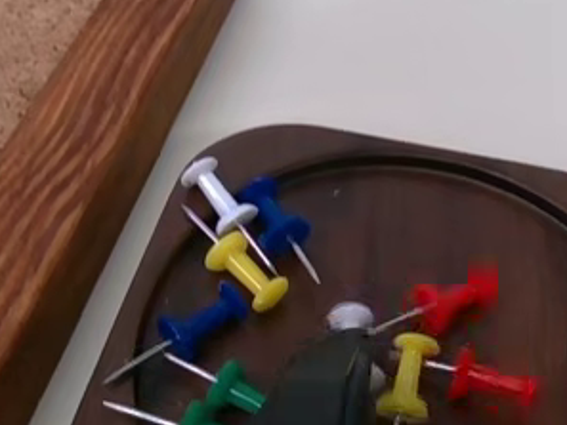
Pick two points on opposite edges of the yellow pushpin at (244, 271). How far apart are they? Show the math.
Actual size: about 1.4 cm
Edges: (216, 243), (275, 302)
Size in pixels = sqrt((275 - 216)^2 + (302 - 243)^2) = 83 px
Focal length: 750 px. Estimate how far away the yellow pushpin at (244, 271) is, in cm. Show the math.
Distance = focal length * actual size / size in pixels = 750 * 1.4 / 83 = 12.7 cm
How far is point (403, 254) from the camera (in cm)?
13.7
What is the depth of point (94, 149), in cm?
13.0
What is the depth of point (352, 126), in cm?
16.4
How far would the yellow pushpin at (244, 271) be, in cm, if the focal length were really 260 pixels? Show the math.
Distance = focal length * actual size / size in pixels = 260 * 1.4 / 83 = 4.4 cm
